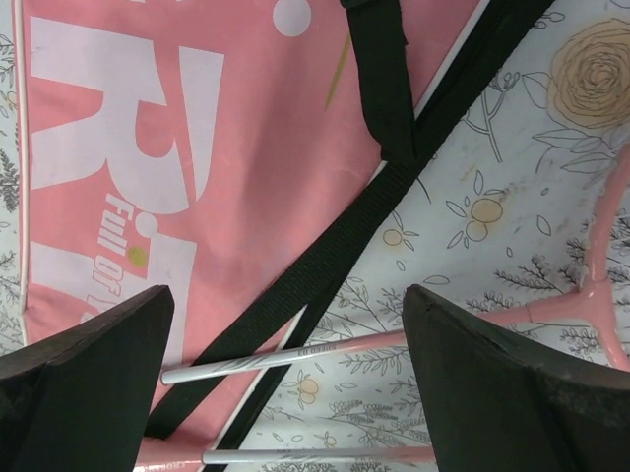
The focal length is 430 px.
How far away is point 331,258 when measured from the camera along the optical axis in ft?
0.647

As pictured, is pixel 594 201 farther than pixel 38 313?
No

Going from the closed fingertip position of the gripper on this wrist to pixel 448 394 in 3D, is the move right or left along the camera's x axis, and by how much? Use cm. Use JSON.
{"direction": "right", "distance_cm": 4.4}

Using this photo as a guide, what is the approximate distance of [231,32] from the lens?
0.590 feet

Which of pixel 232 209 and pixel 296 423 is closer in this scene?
pixel 232 209

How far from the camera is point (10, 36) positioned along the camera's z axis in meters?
0.214

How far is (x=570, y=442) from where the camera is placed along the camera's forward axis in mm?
63

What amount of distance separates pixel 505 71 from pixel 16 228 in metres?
0.276

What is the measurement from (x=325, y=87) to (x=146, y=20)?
8.8 centimetres

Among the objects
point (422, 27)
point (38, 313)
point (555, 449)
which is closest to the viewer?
point (555, 449)

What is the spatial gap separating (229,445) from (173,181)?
0.158 meters

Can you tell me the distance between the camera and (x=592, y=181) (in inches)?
7.13

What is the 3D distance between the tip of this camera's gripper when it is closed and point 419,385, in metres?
0.053

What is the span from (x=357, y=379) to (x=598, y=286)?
0.119 metres

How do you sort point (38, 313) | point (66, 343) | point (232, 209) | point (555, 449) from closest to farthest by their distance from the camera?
point (555, 449) < point (66, 343) < point (232, 209) < point (38, 313)

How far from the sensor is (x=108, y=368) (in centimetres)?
9.5

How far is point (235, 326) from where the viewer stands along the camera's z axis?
216 millimetres

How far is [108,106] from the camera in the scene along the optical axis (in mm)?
202

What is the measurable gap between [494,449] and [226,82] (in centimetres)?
16.6

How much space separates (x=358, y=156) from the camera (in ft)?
0.598

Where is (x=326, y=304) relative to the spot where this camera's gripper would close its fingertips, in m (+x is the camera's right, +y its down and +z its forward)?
(0.016, 0.014, 0.066)

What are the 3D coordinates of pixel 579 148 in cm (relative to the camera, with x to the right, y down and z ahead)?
(10.7, -3.5, 17.9)

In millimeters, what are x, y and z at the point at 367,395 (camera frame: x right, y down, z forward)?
(28, 86, 230)

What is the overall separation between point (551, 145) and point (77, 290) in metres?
0.250

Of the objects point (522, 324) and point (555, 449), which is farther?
point (522, 324)

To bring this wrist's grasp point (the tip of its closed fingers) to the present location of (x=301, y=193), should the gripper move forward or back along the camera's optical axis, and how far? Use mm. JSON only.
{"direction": "forward", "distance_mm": 44}

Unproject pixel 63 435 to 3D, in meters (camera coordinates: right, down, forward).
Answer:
(-0.047, 0.037, 0.076)
